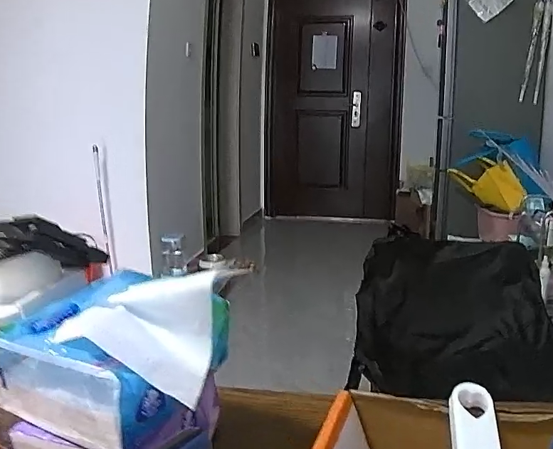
In camera coordinates, the surface at 198,173 has a depth of 11.0 ft.
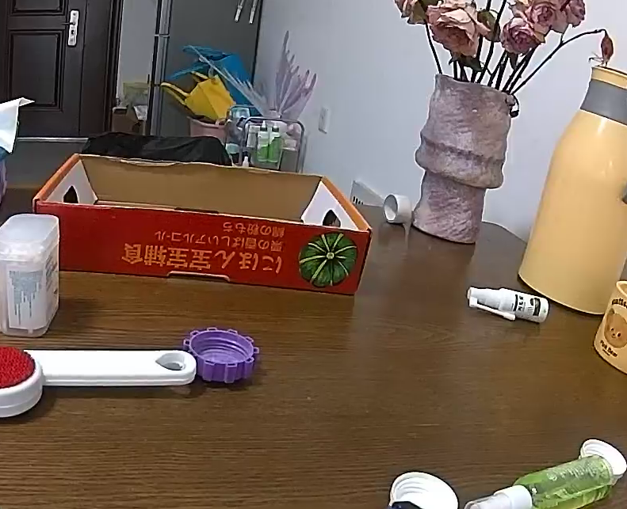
In camera coordinates, the tabletop seen at 199,452 has a depth of 1.1 ft.
